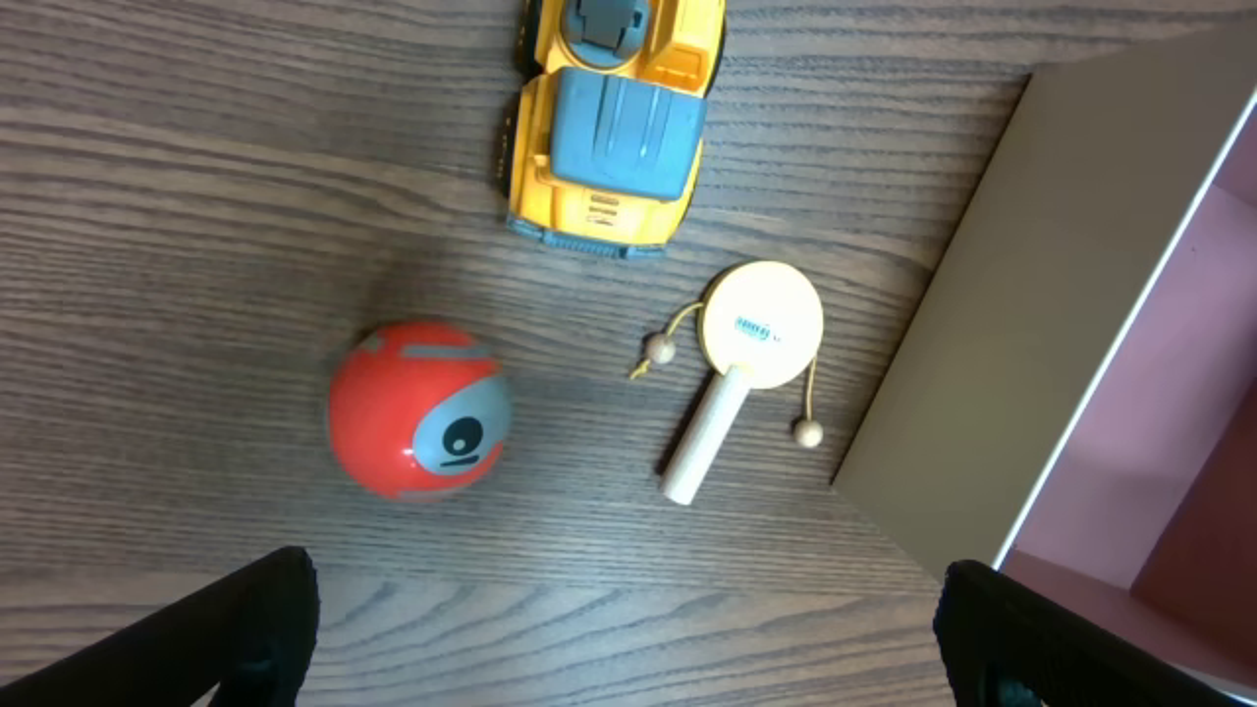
Operator: Interpolating halfway from the pale yellow disc toy seen at (x=761, y=325) toward the red ball seen at (x=421, y=399), is the new point to the left or right of where you started?
Robot: left
Operator: If a divider is placed between the pale yellow disc toy seen at (x=761, y=325) and the red ball seen at (x=421, y=399), on which side of it in the image does the red ball seen at (x=421, y=399) end up, right or left?
Robot: left
